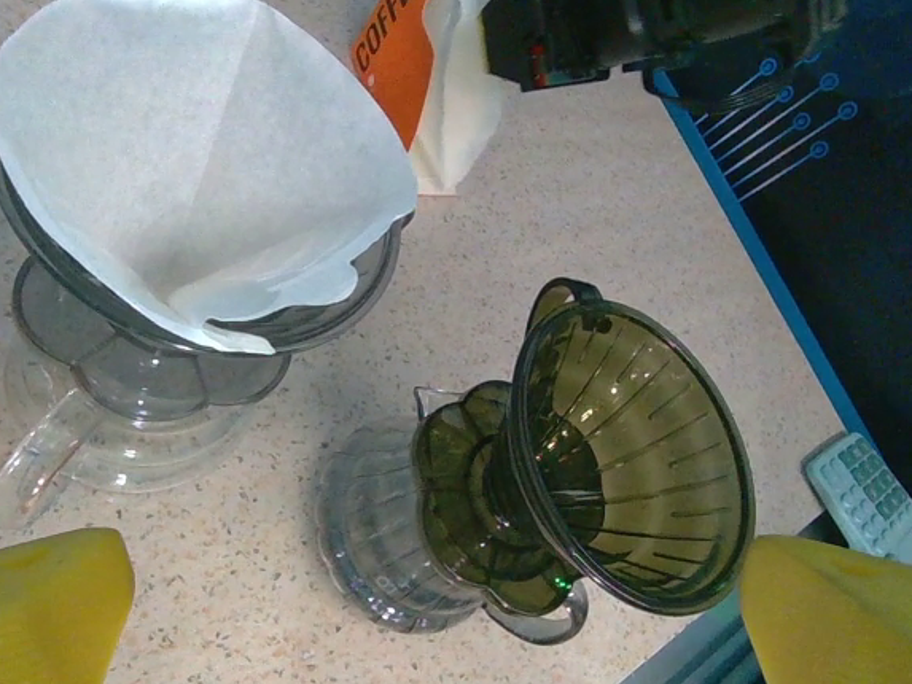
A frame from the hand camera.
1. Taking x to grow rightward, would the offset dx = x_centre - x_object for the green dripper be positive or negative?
Negative.
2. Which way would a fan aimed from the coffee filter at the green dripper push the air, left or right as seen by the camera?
Right.
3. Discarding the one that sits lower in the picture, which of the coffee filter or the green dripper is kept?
The coffee filter.
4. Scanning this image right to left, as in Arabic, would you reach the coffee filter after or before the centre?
After.
